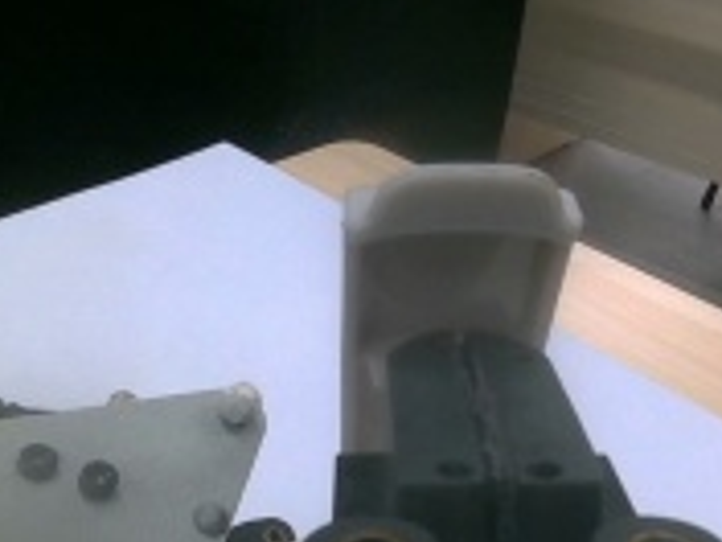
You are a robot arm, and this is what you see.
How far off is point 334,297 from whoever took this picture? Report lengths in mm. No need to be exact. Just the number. 408
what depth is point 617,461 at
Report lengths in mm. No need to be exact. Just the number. 316
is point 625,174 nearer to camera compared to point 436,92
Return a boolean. False
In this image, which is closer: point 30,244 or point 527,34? point 30,244
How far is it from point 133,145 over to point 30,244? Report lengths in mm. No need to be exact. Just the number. 425
